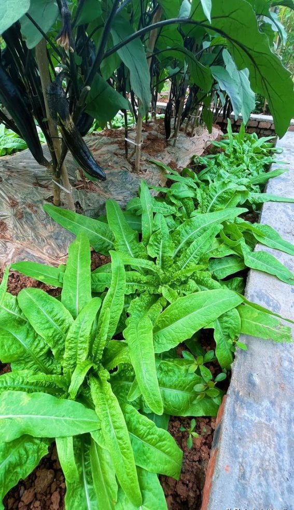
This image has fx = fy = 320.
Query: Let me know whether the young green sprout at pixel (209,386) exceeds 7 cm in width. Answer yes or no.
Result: No
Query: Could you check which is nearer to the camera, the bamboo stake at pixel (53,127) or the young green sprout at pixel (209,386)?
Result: The nearer one is the young green sprout.
